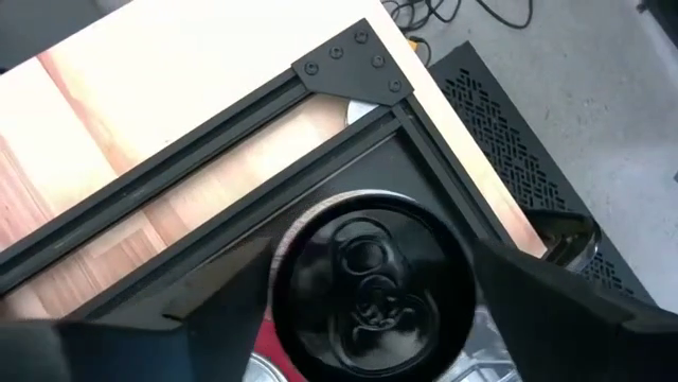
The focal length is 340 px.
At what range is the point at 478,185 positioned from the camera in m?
0.249

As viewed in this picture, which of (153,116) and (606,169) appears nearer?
(153,116)

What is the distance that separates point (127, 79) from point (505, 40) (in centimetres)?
123.9

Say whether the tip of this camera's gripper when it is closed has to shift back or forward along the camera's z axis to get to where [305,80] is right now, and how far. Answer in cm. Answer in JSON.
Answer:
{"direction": "forward", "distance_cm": 11.6}

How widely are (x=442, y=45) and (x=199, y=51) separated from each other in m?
1.069

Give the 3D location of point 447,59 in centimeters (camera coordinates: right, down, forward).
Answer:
(17.0, -21.7, 55.1)

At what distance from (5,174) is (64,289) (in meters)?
0.084

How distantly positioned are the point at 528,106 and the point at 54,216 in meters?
1.267

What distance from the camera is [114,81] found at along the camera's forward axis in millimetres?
235

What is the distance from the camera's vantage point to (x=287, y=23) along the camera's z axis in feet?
0.804

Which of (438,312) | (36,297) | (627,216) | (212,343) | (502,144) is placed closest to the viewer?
(212,343)

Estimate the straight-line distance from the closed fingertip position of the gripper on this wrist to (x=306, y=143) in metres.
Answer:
0.146

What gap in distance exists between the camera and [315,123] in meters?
0.241

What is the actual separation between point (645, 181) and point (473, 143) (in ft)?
4.270

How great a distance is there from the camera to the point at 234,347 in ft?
0.258

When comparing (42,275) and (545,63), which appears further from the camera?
(545,63)

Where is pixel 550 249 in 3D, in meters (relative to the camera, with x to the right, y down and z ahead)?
(0.147, 0.039, 0.240)

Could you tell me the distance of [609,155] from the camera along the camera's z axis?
1153 mm

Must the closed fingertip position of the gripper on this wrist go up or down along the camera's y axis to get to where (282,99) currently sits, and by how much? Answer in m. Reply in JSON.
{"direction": "up", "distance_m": 0.083}

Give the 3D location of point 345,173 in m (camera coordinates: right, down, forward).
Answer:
(0.003, -0.015, 0.250)

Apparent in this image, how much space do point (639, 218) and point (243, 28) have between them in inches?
55.72

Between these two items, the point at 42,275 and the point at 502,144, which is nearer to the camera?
the point at 42,275

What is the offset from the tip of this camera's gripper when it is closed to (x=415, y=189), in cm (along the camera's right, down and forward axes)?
(4.4, -2.3, 14.4)

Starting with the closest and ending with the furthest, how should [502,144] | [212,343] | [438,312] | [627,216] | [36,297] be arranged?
[212,343] → [438,312] → [36,297] → [502,144] → [627,216]

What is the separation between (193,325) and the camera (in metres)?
0.061

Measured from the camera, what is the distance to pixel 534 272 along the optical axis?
7.9 centimetres

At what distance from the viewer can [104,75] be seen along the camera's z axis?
0.235 meters
